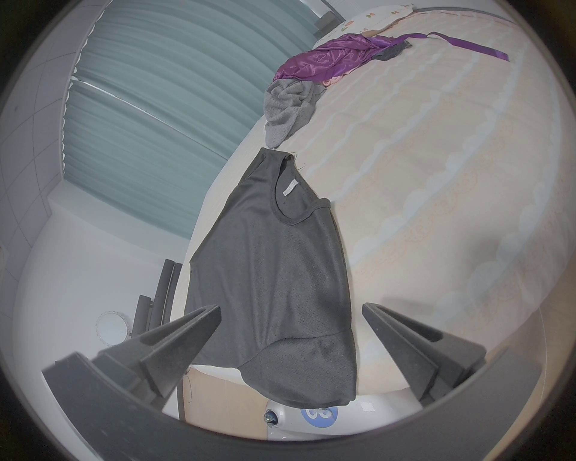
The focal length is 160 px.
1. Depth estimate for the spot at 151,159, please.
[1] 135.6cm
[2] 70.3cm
1
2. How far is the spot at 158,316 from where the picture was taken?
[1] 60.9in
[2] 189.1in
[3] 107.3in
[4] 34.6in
1
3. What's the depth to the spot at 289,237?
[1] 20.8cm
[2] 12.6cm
1
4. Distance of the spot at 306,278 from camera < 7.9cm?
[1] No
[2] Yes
1
